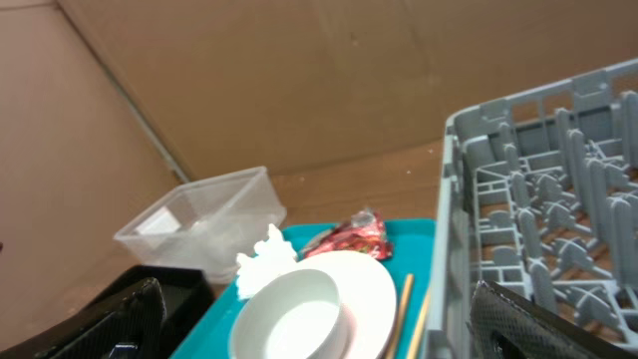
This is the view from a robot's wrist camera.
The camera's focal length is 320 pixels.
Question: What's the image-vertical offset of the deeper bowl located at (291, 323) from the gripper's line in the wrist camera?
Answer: Down by 22.5 centimetres.

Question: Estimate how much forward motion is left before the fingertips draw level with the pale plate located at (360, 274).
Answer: 21.9 centimetres.

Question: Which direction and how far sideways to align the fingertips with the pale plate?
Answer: Right by 4.9 centimetres.

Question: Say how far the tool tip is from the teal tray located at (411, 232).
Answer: 33.8 centimetres.

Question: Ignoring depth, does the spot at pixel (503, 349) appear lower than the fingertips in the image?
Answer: Yes.

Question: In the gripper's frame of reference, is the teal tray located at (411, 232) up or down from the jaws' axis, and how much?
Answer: Down by 16.2 centimetres.

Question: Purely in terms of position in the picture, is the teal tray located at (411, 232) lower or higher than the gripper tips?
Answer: Higher.

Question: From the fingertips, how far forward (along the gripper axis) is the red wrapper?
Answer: 27.2 centimetres.

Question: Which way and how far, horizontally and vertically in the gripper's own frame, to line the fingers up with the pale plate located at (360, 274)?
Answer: Right by 4.9 centimetres; down by 18.3 centimetres.

